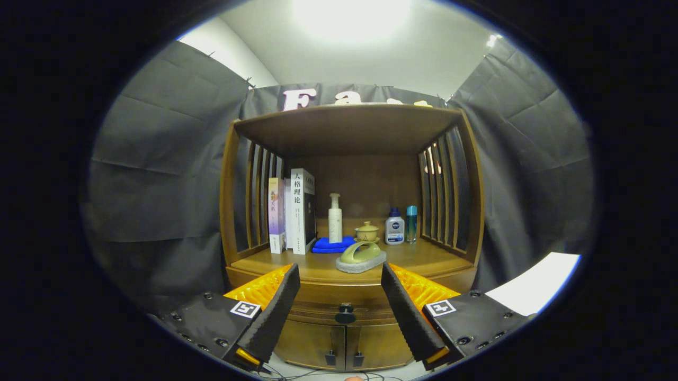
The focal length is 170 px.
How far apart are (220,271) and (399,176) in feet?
3.364

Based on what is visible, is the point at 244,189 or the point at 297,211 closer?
the point at 297,211

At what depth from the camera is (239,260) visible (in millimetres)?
337

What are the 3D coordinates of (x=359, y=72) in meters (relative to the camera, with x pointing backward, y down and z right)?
(-1.819, -2.035, 0.225)

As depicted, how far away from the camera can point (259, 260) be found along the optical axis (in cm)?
36.6

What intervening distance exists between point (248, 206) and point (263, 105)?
1131mm

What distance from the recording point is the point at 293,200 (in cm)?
45.5

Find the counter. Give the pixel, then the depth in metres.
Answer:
(424,260), 0.357 metres

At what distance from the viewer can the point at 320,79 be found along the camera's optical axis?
2.029 m

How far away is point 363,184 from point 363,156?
126 mm

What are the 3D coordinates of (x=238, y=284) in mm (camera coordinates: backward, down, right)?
(-285, 223, -235)

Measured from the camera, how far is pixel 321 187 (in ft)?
2.130

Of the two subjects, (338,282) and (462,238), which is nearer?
(338,282)

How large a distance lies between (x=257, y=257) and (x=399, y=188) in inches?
21.29

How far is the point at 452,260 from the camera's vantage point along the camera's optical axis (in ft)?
1.034

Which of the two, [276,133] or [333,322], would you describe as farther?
[276,133]

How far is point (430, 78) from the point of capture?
5.314 feet

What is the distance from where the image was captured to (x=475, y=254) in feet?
0.830

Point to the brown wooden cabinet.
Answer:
(349, 338)
